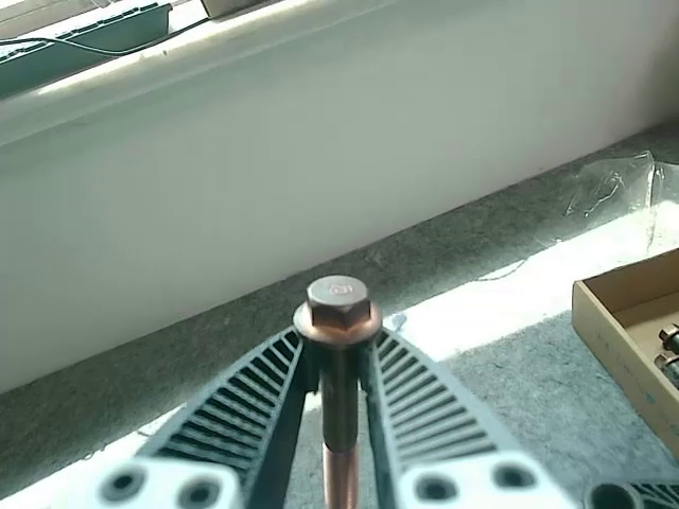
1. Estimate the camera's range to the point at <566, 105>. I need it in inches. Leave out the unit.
21.3
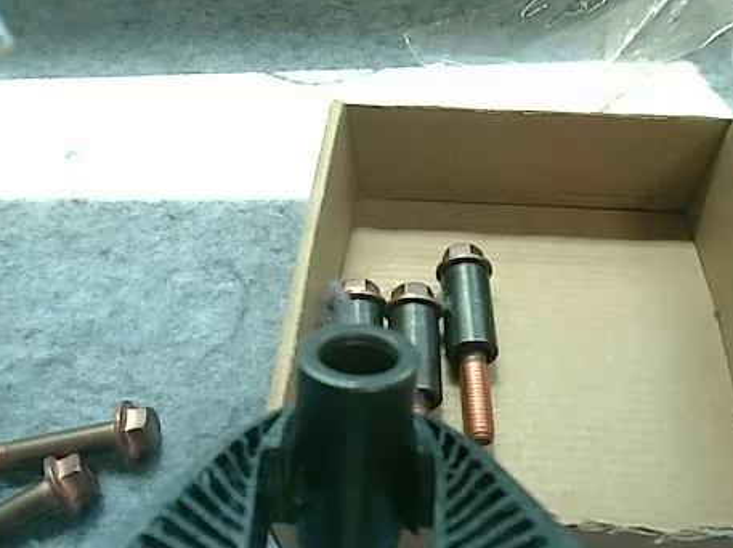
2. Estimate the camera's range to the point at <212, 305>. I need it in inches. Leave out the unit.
10.7
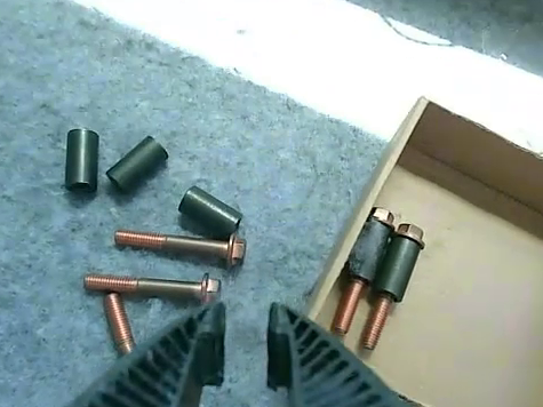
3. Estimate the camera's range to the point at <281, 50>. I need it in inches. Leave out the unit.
13.8
